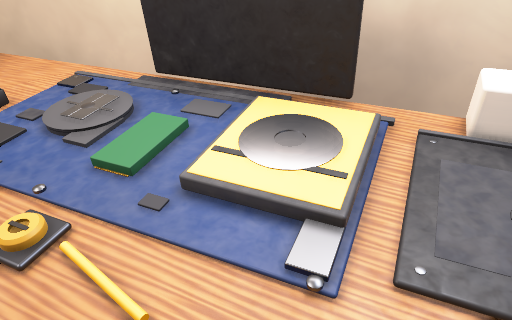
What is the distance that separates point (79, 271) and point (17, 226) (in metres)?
0.168

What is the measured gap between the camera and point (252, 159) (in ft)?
2.776

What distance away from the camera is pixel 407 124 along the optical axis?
1064 millimetres

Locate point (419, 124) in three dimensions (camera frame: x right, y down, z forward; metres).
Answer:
(0.473, -0.103, 1.060)

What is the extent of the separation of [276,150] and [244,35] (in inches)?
20.63

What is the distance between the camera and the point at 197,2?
1.214m

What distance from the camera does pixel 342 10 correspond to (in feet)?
3.419

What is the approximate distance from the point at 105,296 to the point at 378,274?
481 millimetres

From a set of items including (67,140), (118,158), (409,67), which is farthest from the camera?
(409,67)

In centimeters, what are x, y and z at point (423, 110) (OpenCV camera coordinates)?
(72.4, -21.4, 158.4)

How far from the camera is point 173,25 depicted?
4.269ft

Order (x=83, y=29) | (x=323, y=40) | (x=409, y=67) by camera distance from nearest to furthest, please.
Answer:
1. (x=323, y=40)
2. (x=409, y=67)
3. (x=83, y=29)

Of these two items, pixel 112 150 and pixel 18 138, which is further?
pixel 18 138

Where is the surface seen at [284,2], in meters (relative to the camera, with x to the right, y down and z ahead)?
(0.085, -0.472, 1.097)

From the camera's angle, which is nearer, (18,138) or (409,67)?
(18,138)

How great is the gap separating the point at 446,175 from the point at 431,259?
0.263 metres

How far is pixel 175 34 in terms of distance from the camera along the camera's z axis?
1.319 m

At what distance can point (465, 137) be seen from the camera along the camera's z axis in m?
0.942

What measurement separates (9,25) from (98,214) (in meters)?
2.258

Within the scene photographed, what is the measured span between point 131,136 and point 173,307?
537 mm

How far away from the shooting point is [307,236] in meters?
0.692

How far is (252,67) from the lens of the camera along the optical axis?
4.145ft

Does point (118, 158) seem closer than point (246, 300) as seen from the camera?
No
